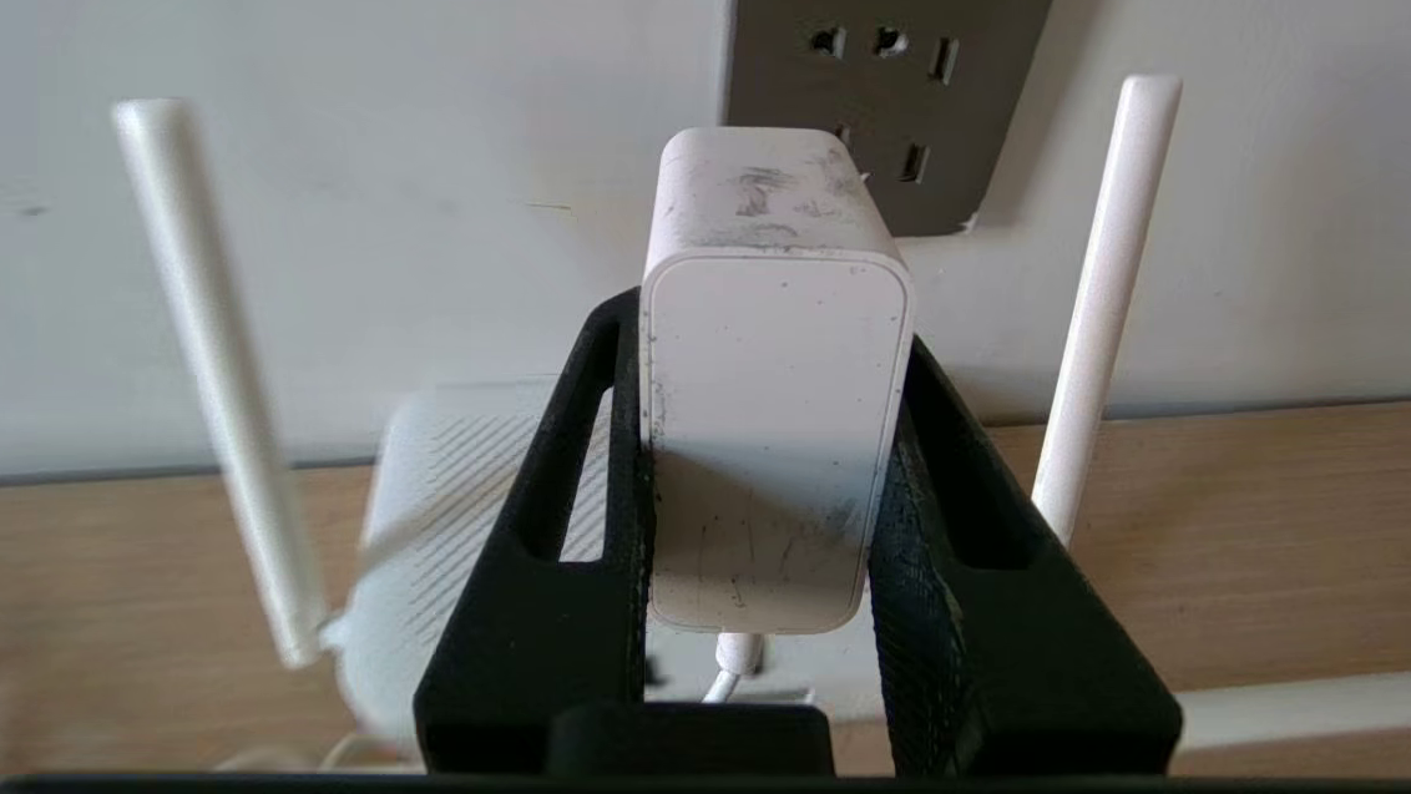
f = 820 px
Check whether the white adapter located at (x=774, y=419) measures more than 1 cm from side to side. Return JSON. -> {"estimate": true}
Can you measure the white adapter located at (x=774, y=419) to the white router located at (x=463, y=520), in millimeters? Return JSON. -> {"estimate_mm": 207}
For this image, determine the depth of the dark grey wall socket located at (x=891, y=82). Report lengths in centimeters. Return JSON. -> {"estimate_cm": 24.0}
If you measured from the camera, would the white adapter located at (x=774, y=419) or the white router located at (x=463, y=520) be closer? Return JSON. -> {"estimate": "white adapter"}
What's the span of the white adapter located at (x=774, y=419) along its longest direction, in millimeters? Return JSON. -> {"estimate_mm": 72}
